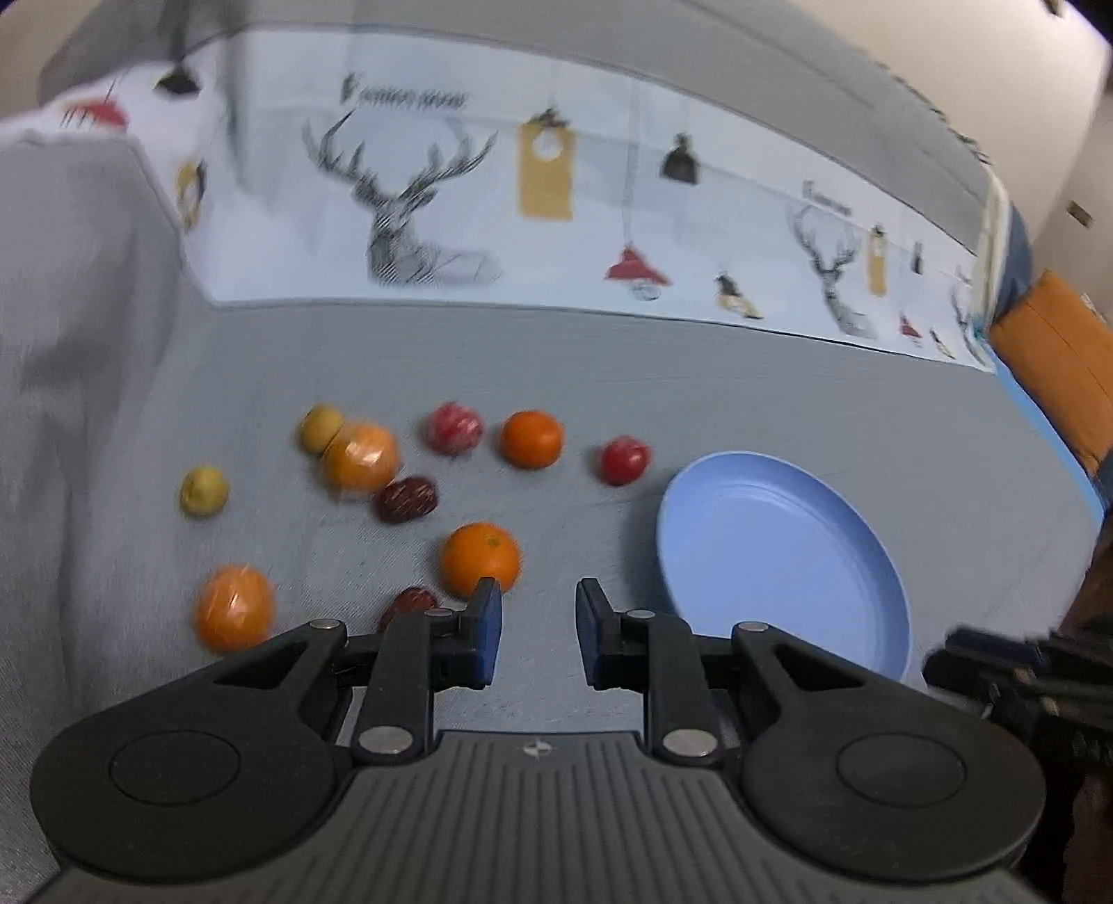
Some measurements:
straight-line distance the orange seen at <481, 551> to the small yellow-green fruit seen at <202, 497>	146 millimetres
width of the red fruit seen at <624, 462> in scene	29 millimetres
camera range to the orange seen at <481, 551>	239 millimetres
